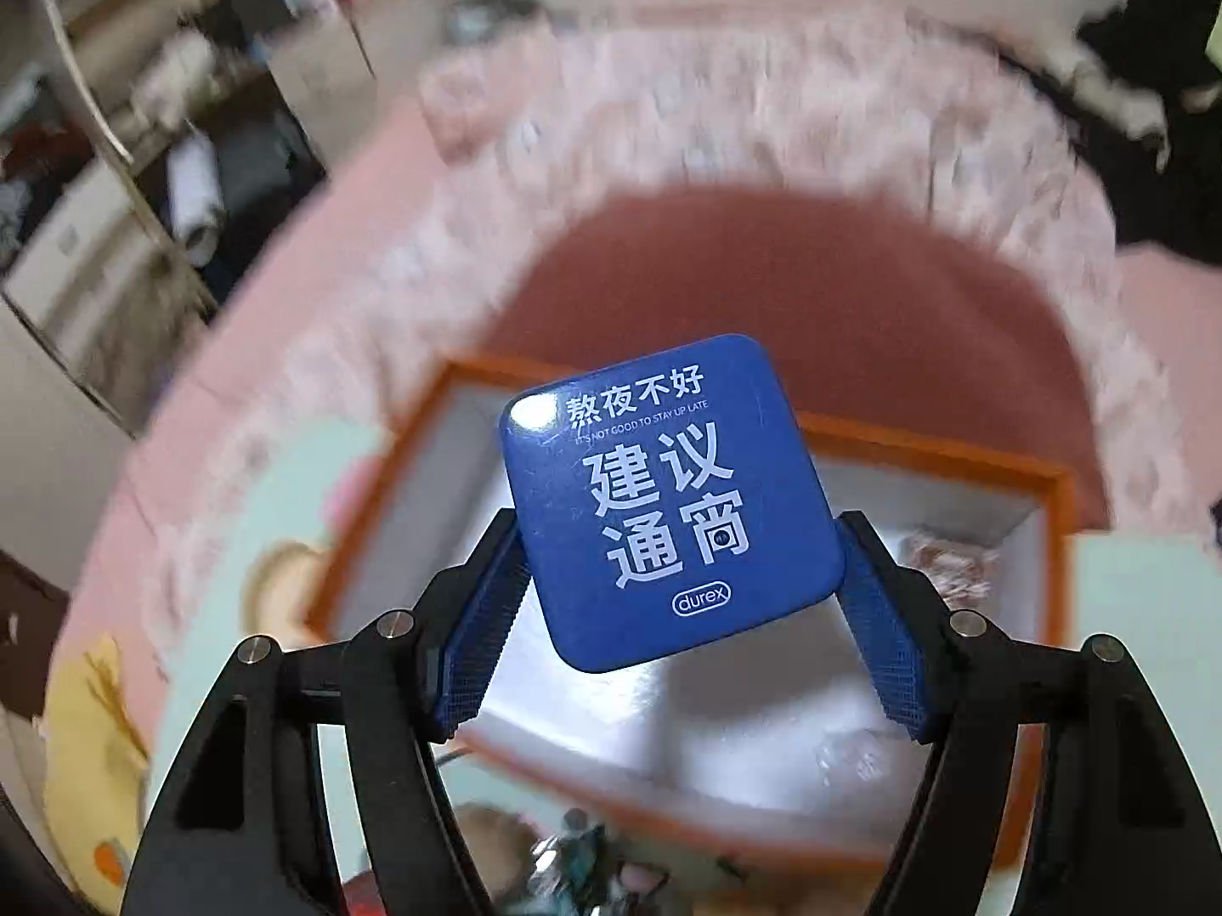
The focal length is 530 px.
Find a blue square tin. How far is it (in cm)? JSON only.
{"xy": [666, 500], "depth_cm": 8.6}
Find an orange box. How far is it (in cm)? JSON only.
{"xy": [935, 466], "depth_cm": 17.6}
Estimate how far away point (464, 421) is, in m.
0.229
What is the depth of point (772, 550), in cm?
8.3
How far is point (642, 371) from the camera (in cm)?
9.4
